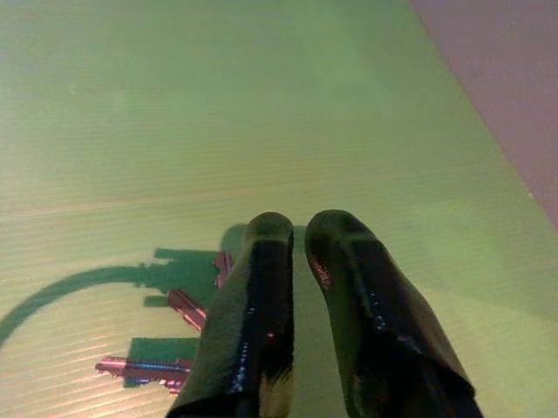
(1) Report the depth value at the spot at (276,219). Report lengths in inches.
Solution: 4.0 inches
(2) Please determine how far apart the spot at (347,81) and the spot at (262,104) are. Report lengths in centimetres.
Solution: 5.1 centimetres
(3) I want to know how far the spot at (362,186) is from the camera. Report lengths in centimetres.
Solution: 16.1 centimetres
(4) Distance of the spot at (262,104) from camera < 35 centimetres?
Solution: yes
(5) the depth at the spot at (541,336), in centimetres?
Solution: 14.5 centimetres
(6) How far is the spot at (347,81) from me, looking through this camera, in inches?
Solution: 7.3 inches
